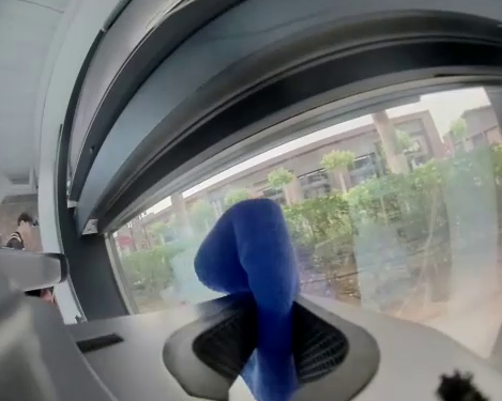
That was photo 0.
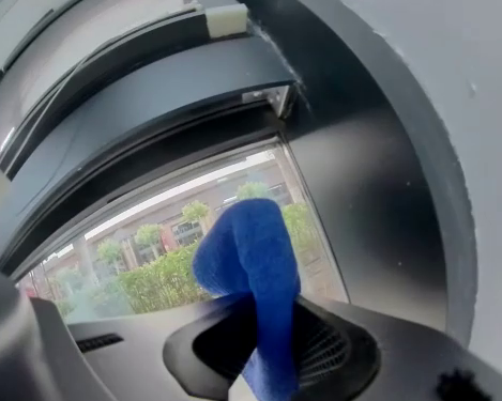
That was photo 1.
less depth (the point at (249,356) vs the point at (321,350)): point at (321,350)
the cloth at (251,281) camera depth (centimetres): 9.0
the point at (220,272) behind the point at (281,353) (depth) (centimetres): 3.6
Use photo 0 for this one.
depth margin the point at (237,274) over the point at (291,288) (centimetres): 2.1
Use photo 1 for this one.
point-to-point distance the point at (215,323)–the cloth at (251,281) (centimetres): 3.3
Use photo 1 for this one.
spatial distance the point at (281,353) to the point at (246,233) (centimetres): 7.8
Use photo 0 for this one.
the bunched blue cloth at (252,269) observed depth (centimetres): 9.2
